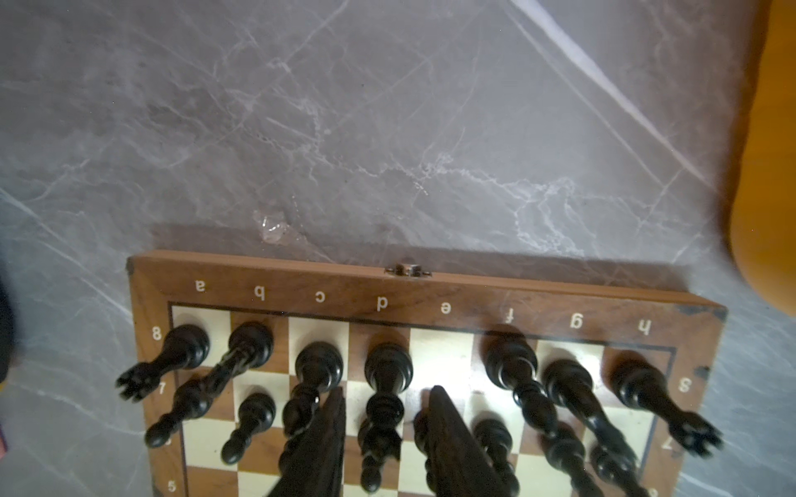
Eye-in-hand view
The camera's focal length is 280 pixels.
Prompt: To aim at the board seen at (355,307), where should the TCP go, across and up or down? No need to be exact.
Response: left: 13 millimeters, then up: 15 millimeters

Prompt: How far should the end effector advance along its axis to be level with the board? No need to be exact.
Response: 30 millimeters

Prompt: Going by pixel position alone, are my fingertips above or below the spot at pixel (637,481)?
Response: above

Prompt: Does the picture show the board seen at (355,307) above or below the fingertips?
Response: above

